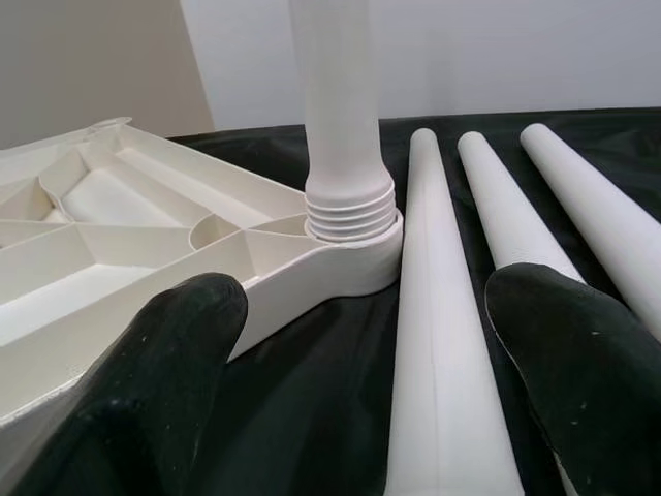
Looking at this photo, is pixel (x=252, y=464) or pixel (x=191, y=300) farther from where the picture was taken?
(A) pixel (x=252, y=464) (B) pixel (x=191, y=300)
-> (A) pixel (x=252, y=464)
Estimate depth: pixel (x=504, y=467).
(A) 22.3 cm (B) 5.2 cm (C) 46.1 cm (D) 10.8 cm
-> (D) 10.8 cm
Determine the distance from pixel (x=327, y=447) to pixel (x=423, y=292).
(A) 6.8 cm (B) 3.6 cm
-> (A) 6.8 cm
